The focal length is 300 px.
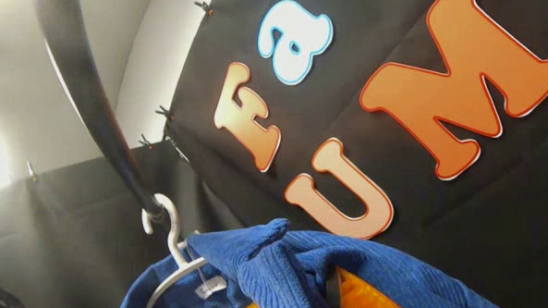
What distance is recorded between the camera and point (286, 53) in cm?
79.9

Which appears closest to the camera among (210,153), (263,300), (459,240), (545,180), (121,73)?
(263,300)

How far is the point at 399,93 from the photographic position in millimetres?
623

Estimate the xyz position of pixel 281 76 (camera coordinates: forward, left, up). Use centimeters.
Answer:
(82.5, -1.8, 25.2)

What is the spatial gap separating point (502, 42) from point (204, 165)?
1075 millimetres

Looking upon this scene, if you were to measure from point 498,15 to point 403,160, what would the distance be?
0.450m

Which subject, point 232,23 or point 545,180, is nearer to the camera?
point 545,180

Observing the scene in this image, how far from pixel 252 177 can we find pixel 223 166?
0.492 ft

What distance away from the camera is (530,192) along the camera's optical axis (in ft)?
1.566

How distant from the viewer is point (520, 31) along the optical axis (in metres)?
0.401

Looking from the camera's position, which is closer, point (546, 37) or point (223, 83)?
point (546, 37)

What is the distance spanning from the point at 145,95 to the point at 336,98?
105.5cm

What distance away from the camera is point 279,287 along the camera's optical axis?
0.358 ft

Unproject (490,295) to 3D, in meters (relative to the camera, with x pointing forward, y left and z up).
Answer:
(0.589, -0.595, -0.476)

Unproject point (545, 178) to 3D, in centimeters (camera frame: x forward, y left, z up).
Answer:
(44.6, -58.7, -7.0)

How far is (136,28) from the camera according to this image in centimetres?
137.9

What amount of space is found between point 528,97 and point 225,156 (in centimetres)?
93.9

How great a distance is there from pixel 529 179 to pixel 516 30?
376 millimetres

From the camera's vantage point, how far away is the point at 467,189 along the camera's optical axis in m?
0.578

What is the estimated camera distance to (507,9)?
40.2 centimetres

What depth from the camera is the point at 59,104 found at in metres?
1.280

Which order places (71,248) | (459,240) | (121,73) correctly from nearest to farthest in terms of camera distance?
(459,240), (71,248), (121,73)
